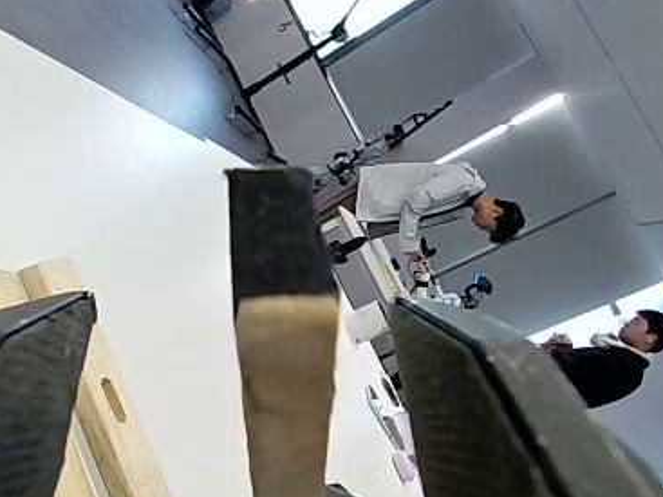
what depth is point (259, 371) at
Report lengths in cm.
Around 7.8 centimeters.
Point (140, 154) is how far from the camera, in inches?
I'd estimate 25.4 inches.
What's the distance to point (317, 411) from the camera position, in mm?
Close to 84 millimeters.
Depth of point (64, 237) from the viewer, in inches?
That's 16.4 inches.
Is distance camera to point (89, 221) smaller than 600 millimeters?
yes
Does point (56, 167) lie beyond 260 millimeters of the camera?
yes
